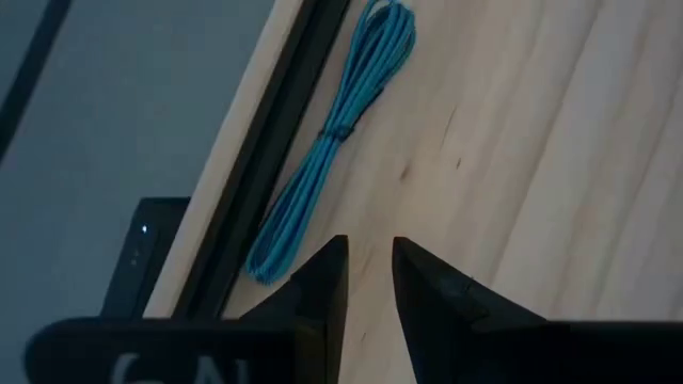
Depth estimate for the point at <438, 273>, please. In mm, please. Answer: I'd estimate 78 millimetres.
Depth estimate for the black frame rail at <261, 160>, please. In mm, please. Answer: I'd estimate 169 millimetres.
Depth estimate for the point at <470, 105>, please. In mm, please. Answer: I'd estimate 182 millimetres.
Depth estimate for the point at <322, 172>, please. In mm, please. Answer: I'd estimate 168 millimetres.
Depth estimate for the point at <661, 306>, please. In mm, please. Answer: I'd estimate 177 millimetres.
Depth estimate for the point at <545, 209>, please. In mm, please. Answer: I'd estimate 179 millimetres.
